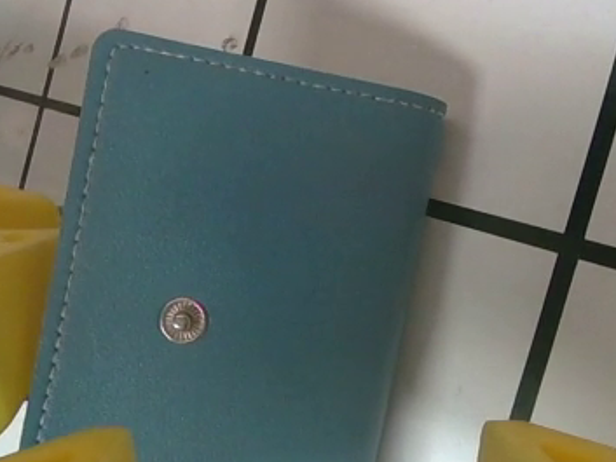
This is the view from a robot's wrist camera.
dist point column 379, row 183 to point column 301, row 283?
[A] 44mm [B] 25mm
B
What's the spatial distance between point column 337, row 140 and point column 185, row 117?
[A] 18mm [B] 29mm [C] 47mm [D] 12mm
B
In three-dimensional space, how far apart are point column 147, row 405 and point column 191, row 396? No need to be exact.
8mm
